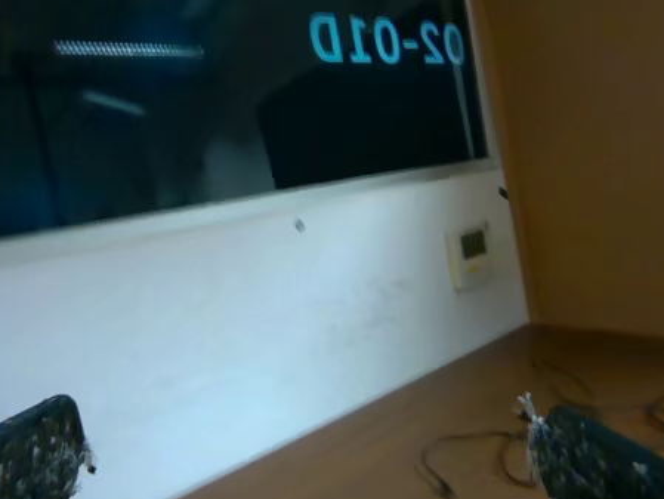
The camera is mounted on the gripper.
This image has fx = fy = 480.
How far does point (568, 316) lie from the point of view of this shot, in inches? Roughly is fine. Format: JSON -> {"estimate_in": 42}
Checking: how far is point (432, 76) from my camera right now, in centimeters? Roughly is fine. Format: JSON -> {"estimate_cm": 101}
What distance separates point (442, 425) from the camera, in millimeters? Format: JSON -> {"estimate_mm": 720}
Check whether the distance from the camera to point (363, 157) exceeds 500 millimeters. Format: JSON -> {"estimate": true}
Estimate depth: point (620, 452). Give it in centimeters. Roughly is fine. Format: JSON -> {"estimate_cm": 8}
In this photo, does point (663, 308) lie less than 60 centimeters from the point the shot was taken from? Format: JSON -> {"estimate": false}
